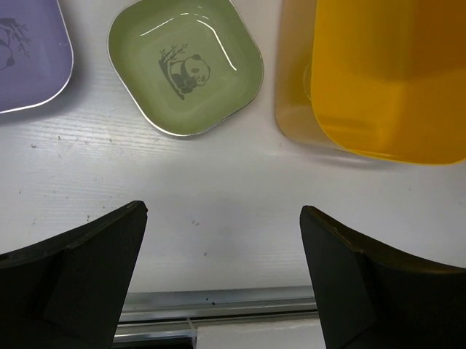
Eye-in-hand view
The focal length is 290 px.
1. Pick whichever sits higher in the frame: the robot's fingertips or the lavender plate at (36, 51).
the lavender plate at (36, 51)
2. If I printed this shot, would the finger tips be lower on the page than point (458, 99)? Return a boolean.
true
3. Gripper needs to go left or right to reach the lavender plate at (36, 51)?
left
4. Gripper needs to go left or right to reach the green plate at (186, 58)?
left
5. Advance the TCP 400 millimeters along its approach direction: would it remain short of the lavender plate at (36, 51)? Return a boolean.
false
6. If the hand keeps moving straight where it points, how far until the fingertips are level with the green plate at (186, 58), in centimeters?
around 22.8 centimeters
